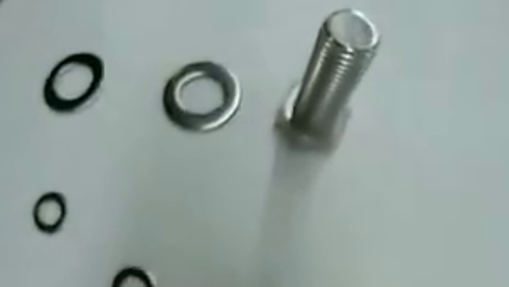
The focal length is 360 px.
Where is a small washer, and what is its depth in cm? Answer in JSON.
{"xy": [192, 120], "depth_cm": 15.4}
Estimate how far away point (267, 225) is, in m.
0.145
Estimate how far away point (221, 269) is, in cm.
14.0
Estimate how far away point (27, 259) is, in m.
0.136
